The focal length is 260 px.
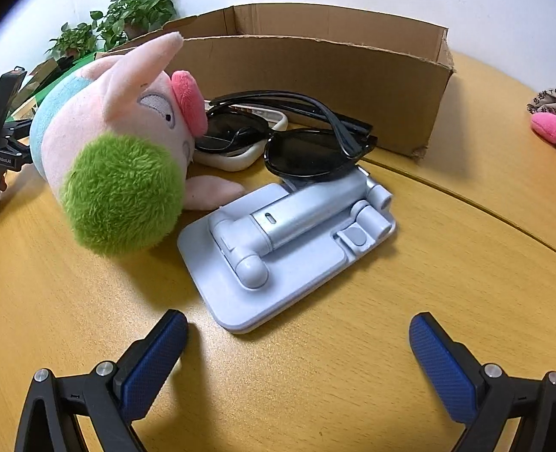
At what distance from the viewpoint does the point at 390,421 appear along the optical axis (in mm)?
85

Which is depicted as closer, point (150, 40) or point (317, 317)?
point (317, 317)

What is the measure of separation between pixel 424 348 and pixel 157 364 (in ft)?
0.344

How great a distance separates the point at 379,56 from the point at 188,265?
161mm

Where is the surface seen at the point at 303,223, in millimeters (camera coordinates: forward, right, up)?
(124, 12, 1)

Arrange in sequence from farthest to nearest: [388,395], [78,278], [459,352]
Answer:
1. [78,278]
2. [388,395]
3. [459,352]

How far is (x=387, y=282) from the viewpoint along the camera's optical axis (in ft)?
0.422

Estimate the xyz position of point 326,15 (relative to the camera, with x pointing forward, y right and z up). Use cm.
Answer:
(34.9, 7.6, 37.2)

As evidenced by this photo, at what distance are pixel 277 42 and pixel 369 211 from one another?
0.419 feet

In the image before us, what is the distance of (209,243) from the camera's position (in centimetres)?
13.0

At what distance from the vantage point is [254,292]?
0.114 m

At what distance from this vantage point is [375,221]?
12.8 cm

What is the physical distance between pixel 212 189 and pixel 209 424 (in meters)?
0.125

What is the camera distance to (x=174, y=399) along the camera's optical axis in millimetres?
97

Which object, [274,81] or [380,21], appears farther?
[380,21]

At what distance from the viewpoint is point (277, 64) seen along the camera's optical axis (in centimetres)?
16.4

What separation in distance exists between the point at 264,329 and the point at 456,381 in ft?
0.285

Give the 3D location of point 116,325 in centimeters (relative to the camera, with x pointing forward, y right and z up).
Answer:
(12.1, -9.3, -5.5)

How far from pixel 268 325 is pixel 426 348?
0.239ft

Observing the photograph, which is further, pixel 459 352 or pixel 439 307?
pixel 439 307

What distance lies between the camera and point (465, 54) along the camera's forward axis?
56.2 cm

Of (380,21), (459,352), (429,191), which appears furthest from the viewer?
(380,21)

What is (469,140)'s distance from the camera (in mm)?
213
